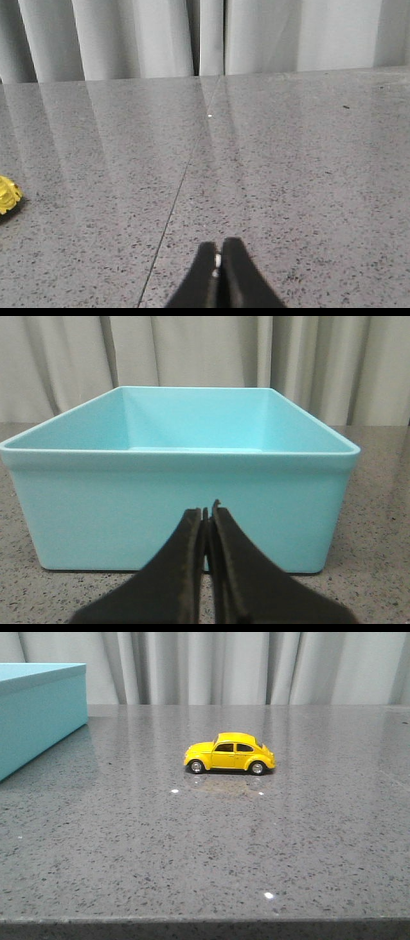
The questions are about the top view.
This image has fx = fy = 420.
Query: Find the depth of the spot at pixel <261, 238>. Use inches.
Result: It's about 10.8 in away.
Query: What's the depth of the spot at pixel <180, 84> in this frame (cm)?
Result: Estimated at 65.0 cm.
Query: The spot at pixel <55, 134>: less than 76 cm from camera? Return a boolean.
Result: true
